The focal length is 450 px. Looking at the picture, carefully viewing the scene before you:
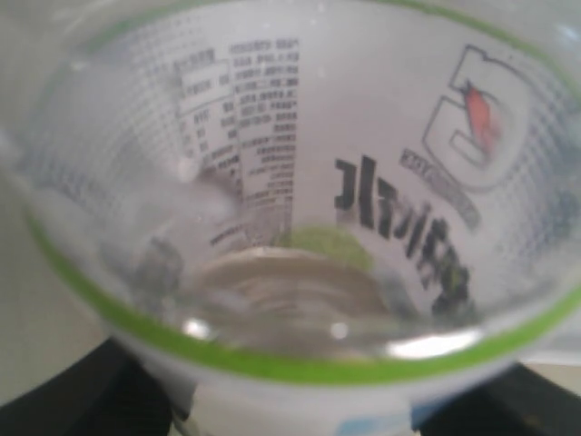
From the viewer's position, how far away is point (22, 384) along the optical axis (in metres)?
0.160
